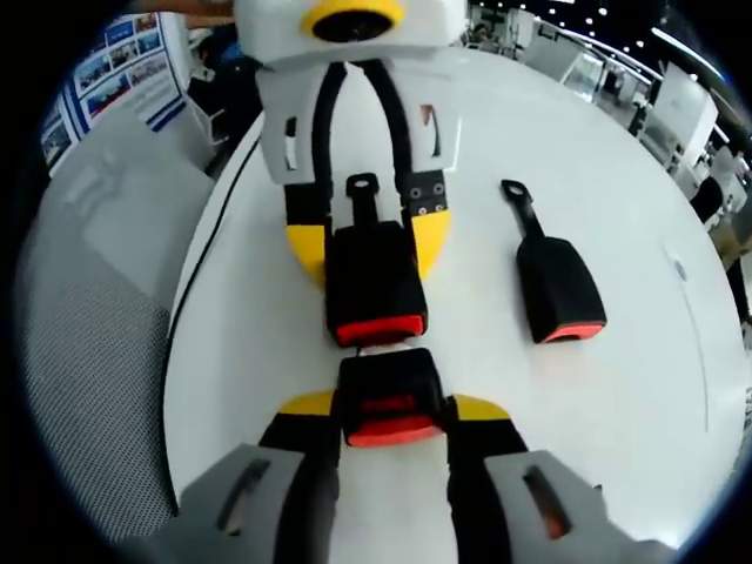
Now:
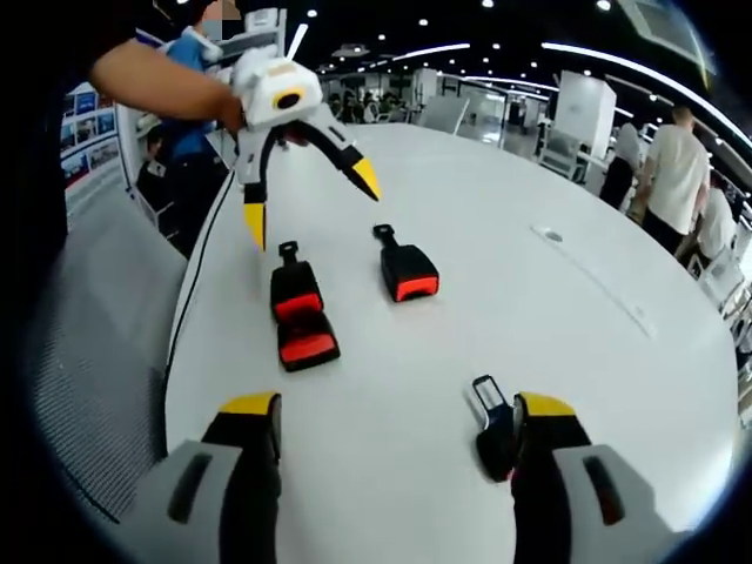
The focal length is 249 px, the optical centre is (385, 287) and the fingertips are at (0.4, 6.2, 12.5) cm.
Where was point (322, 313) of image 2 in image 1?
[426, 355]
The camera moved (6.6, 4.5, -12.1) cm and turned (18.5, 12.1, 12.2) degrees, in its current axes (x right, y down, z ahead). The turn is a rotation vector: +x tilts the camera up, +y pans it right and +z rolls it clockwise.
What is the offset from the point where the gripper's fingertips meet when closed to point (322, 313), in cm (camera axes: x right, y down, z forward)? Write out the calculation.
Match in image 1: (426, 355)
Lens distortion: small
Corrected for the turn = (426, 355) rotated by (-18.5, -12.1, -12.2) degrees = (400, 444)
Parallax in y = 444 - 313 = 131 px
Pixels from centre = 444 - 287 = 157 px
Depth = (focal length * move down - pixels from centre * move ahead) / parallax = (249 * 4.5 - 157 * (-12.1)) / 131 = (1120.5 - (-1899.7)) / 131 = 3020.2 / 131 = 23.1 cm
Right of the camera ≈ -6.0 cm
Down from the camera ≈ 2.4 cm
Offset = (right, down, depth) - fingertips = (-6.0, 2.4, 23.1) - (0.4, 6.2, 12.5) = (-6.4, -3.8, 10.6) cm
Is that point where the fingertips would close? no
